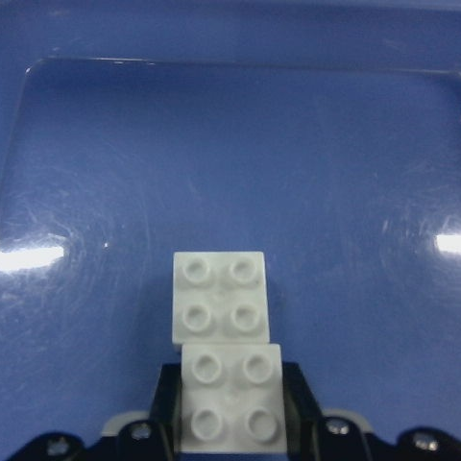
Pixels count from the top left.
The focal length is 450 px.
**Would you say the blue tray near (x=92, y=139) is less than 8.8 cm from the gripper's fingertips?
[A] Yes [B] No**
B

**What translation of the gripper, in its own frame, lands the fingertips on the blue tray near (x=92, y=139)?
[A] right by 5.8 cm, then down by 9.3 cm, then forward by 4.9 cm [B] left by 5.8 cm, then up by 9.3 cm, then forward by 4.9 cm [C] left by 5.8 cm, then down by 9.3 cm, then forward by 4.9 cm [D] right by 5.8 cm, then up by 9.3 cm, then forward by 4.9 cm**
B

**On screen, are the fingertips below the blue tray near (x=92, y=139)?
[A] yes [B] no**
A

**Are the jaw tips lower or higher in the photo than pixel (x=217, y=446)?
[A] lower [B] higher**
B

